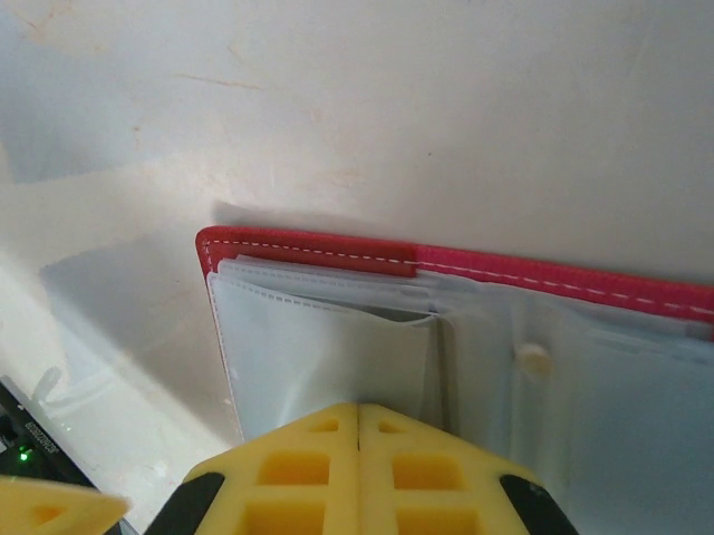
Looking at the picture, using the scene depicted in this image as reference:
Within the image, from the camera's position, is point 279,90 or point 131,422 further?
point 131,422

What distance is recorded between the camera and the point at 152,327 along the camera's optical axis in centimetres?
15.7

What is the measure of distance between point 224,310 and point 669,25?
0.327 ft

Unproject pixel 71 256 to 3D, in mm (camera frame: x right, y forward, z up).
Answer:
(-116, 178, 4)

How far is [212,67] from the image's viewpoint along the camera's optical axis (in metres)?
0.09

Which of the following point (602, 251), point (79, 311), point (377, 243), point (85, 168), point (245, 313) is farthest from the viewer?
point (79, 311)

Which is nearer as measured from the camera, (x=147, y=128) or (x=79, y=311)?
(x=147, y=128)

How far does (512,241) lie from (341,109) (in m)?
0.04

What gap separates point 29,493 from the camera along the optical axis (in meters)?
0.11

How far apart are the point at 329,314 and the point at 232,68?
5.4cm

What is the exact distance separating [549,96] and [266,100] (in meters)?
0.05

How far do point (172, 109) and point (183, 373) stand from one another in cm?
9.3

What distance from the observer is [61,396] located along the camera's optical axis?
27.9 cm

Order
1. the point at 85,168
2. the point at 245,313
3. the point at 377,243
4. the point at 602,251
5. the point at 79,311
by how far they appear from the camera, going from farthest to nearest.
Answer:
the point at 79,311 → the point at 85,168 → the point at 245,313 → the point at 377,243 → the point at 602,251

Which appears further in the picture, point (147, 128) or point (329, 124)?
point (147, 128)

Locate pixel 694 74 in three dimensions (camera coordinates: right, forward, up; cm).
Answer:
(3.8, 4.9, 2.2)

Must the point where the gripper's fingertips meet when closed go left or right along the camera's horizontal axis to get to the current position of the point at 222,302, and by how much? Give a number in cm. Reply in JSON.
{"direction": "left", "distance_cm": 3.5}

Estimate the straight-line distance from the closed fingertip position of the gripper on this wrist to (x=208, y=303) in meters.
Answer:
0.06

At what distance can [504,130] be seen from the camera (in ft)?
0.21

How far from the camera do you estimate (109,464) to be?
270 mm

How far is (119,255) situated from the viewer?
151mm

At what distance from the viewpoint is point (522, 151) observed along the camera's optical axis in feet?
0.20

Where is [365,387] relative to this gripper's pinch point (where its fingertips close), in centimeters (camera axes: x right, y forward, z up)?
(0.1, 0.0, 0.8)

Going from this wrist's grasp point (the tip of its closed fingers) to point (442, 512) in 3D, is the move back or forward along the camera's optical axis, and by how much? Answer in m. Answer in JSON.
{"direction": "back", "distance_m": 0.036}

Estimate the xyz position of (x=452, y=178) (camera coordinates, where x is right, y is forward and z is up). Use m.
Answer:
(0.016, 0.070, 0.014)

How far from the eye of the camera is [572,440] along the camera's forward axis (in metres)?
0.07
